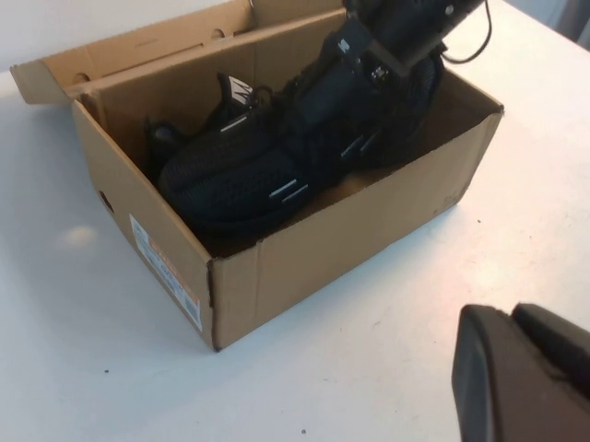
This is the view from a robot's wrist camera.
Need to know how much deeper the point at 497,57 is than the point at 93,404. Measure in mm. Answer in JSON.
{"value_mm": 373}
Need to know how much deeper the point at 541,96 is than the point at 189,104. Measure in mm. Answer in JSON.
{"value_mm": 204}
Need to know how much deeper the point at 506,191 is than the point at 220,193. Measure in mm. Answer in JSON.
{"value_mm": 182}
At what distance from the camera does the box seen at 350,231 appear in mm? Answer in JSON.
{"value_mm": 465}
For this image, determine the depth of the point at 125,284. Measure in mm. Answer in JSON.
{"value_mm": 499}
Length of the straight line joining the point at 189,104 and the box seen at 350,231 in mm? Answer in JSON.
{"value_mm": 208}
